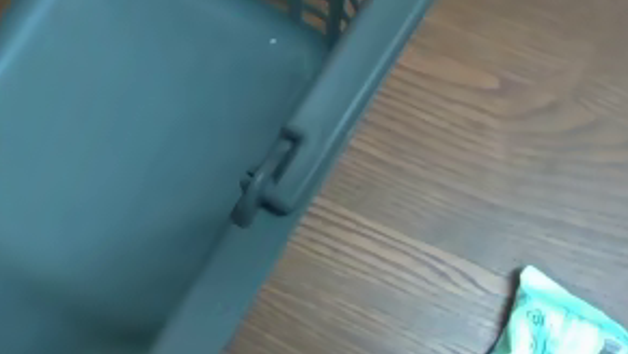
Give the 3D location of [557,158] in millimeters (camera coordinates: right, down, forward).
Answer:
(158, -12, 462)

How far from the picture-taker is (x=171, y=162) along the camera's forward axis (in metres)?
0.45

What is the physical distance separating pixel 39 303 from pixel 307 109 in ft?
1.06

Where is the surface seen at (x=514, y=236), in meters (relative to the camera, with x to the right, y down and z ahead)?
(0.128, 0.038, 0.452)

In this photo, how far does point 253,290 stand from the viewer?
0.587 feet

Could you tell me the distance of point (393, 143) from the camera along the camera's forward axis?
1.540ft

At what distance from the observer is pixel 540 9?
486 millimetres

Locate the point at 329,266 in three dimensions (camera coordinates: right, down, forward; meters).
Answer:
(0.009, 0.058, 0.453)

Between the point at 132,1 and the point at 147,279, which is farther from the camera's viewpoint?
the point at 132,1

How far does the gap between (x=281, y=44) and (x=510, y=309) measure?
22.6 cm

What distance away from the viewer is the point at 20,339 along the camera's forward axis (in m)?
0.43

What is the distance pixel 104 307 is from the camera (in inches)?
17.13

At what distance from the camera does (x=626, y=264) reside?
1.457 feet

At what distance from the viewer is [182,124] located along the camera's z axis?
45.9 centimetres

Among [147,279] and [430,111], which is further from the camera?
[430,111]

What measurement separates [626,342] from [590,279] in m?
0.04

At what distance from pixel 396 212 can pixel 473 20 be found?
0.473ft

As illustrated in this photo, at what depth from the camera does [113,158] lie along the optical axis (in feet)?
1.50

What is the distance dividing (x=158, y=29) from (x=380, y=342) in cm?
25.3

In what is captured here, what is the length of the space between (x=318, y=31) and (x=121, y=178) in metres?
0.16
